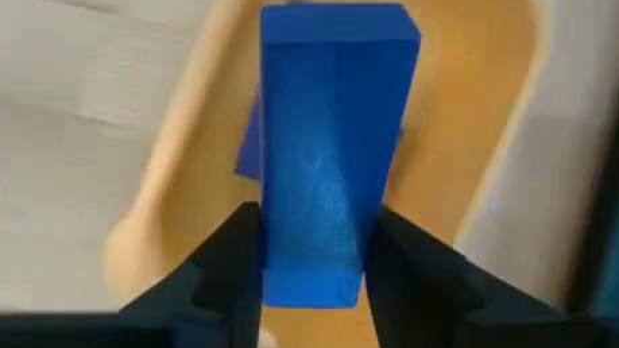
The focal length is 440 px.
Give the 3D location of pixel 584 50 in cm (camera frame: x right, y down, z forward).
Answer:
(13.0, -5.9, 21.4)

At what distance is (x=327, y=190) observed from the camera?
8.3cm

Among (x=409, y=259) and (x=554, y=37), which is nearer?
(x=409, y=259)

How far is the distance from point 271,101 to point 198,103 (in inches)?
5.15

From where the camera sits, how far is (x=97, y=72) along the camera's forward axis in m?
0.190

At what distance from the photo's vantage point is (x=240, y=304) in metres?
0.068

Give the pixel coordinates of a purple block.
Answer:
(250, 150)

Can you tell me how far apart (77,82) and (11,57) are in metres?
0.033

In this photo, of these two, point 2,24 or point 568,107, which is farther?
point 568,107

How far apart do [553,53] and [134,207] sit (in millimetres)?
211

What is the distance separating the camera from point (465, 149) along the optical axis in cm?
19.3

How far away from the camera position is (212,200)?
0.661 feet

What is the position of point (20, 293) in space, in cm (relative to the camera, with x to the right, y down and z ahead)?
(-13.7, 5.7, 19.5)

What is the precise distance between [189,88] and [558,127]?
0.175 meters

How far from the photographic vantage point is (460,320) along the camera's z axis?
61 millimetres

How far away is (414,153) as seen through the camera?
0.208 meters

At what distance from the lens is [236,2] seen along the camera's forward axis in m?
0.189

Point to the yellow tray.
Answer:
(486, 112)
